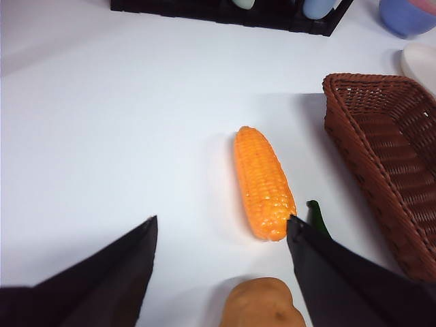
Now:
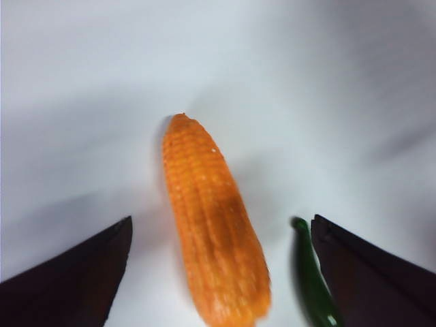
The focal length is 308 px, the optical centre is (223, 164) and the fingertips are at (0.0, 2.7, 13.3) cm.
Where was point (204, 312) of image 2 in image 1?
[255, 223]
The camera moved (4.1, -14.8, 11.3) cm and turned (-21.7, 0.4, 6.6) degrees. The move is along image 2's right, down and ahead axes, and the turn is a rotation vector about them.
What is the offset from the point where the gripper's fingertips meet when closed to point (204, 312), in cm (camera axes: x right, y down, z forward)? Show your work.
Same point in image 1: (255, 223)
Lens distortion: small
Corrected for the turn = (255, 223) rotated by (21.7, -0.4, -6.6) degrees = (253, 101)
Disparity in y = 101 - 312 = -211 px
Pixels from centre = 101 - 164 = -63 px
Depth = (focal length * move down - pixels from centre * move ahead) / disparity = (308 * (-14.8) - (-63) * 11.3) / (-211) = (-4558.4 - (-711.9)) / (-211) = -3846.5 / (-211) = 18.2 cm
Right of the camera = (x - centre x) * depth / focal length = (204 - 223) * 18.2 / 308 = -1.1 cm
Down from the camera = (y - centre y) * depth / focal length = (312 - 164) * 18.2 / 308 = 8.7 cm
From the fingertips = (right, down, depth) - fingertips = (-1.1, 8.7, 18.2) - (0.0, 2.7, 13.3) = (-1.1, 6.0, 4.9) cm
Between the fingers? no
